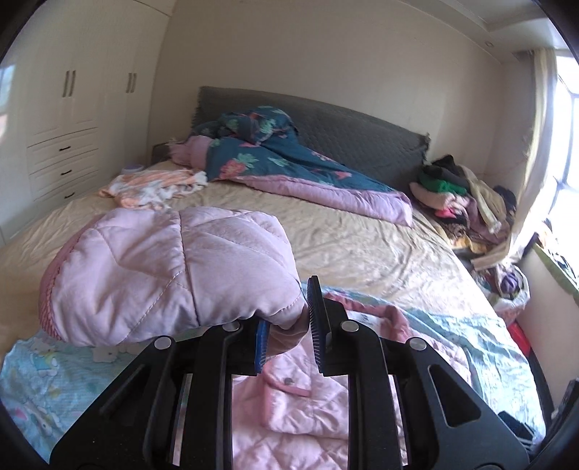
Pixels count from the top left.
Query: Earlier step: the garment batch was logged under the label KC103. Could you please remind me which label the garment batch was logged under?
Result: The garment batch was logged under the label KC103.
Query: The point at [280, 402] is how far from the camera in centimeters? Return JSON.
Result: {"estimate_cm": 24.4}
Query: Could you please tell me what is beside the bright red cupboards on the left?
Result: The cupboards are white, not red.
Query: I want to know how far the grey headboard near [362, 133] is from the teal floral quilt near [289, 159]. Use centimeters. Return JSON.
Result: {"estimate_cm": 85.0}
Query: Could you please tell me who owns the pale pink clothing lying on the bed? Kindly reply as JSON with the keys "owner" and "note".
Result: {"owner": null, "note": "The photo can't show who owns the clothing."}
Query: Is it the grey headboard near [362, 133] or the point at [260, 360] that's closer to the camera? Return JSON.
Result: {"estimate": "point at [260, 360]"}
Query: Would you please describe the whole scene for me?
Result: This is a bedroom with a large bed, a dark headboard and a folded floral quilt near the head end. A black gripper reaches over the bed, where pale pink fabric items lie on a light blue patterned cloth. White cupboards stand on the left, and a heap of clothes sits beside the bed on the right, near a curtained window.
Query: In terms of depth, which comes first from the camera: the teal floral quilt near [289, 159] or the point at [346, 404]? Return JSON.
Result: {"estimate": "point at [346, 404]"}
